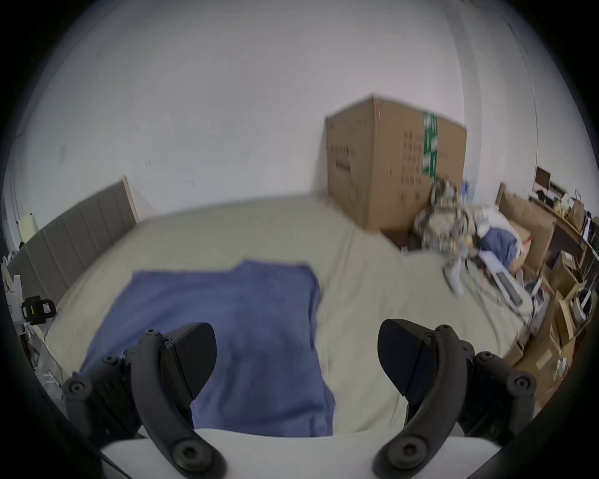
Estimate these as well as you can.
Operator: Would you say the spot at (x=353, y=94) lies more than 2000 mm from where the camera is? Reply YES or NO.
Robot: NO
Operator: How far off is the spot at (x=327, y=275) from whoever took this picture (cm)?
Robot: 47.0 cm
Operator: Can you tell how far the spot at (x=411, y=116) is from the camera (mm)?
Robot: 444 mm
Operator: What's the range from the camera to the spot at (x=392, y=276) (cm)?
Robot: 44.5 cm
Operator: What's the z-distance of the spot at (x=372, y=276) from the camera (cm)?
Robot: 45.1 cm
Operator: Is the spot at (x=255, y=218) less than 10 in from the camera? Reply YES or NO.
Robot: NO
